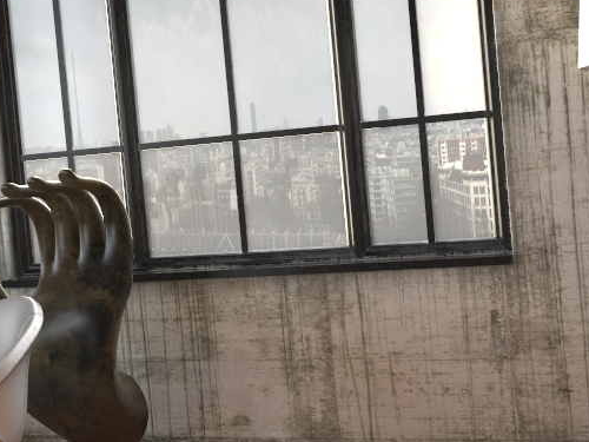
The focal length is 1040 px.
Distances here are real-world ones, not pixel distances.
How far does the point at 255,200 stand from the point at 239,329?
0.59m

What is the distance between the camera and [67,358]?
173 inches

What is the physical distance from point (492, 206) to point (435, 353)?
67 centimetres

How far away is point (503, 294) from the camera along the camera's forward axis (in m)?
4.36

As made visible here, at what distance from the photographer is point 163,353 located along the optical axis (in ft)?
16.3

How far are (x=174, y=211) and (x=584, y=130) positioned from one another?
6.39 ft

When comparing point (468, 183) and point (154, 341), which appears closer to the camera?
point (468, 183)

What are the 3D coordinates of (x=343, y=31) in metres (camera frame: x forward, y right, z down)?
(4.58, 0.22, -0.84)

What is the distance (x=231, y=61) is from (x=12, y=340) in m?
1.71

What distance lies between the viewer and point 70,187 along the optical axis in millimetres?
4410

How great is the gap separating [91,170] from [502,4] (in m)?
2.14

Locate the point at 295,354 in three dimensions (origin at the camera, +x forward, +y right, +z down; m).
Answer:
(4.72, 0.00, 0.60)

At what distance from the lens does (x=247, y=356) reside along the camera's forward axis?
4.80 metres

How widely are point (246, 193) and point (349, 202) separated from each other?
0.51 metres

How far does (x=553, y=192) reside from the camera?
4.24m

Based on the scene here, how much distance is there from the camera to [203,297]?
486cm

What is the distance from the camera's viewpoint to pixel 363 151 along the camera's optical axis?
4.63 m

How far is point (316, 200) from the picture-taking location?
4728 millimetres

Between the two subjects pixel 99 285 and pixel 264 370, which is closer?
pixel 99 285

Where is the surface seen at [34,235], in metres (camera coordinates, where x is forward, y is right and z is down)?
(5.28, -1.30, 0.07)

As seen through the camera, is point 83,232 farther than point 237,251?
No
